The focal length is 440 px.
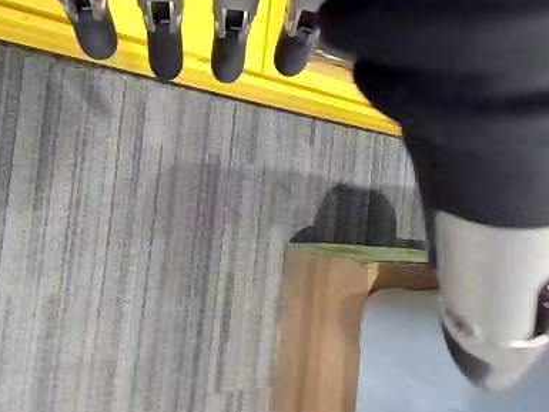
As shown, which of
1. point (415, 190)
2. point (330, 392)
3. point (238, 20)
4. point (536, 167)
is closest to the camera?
point (536, 167)

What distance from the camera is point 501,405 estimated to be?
467 millimetres

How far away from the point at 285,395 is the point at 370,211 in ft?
1.16

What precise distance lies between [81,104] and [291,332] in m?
0.49

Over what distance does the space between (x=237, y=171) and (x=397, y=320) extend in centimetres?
30.6

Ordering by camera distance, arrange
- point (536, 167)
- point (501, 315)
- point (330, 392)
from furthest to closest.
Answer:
point (330, 392) > point (501, 315) > point (536, 167)

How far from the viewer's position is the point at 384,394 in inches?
23.64

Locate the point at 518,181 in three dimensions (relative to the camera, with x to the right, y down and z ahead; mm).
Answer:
(34, -4, 68)

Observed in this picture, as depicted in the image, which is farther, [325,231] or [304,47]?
[325,231]

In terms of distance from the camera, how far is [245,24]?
16.7cm

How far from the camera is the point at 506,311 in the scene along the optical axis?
3.40 inches

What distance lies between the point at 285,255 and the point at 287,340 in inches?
5.50

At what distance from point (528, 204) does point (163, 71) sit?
151 millimetres

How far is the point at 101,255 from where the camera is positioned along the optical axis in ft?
1.96

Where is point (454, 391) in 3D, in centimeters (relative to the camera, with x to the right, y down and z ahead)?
(18.8, 19.7, 51.6)

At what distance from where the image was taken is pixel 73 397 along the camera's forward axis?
0.59m

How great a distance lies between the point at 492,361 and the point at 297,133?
66.6 centimetres

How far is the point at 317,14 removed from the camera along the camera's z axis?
7.2 cm

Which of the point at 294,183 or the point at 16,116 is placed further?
the point at 294,183

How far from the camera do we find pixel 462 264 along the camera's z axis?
8.5cm

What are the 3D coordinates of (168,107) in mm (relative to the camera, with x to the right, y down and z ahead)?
(-156, -145, 632)

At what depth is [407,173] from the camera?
2.886ft

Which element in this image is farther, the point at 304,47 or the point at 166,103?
the point at 166,103
